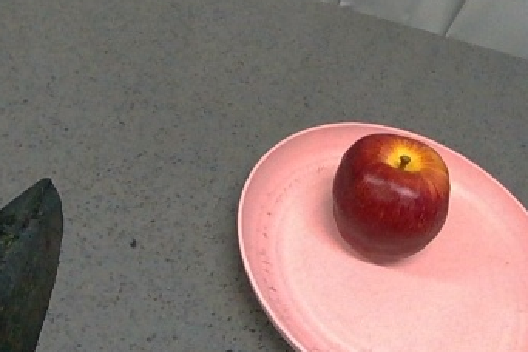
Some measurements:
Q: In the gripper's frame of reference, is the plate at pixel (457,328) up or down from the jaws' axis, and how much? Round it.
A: 26 cm down.
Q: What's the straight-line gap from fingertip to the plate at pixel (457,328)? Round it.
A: 34 cm.
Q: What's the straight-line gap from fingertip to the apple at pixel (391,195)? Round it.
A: 29 cm.
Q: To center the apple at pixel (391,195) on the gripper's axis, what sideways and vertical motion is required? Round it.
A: 7 cm right, then 18 cm down.
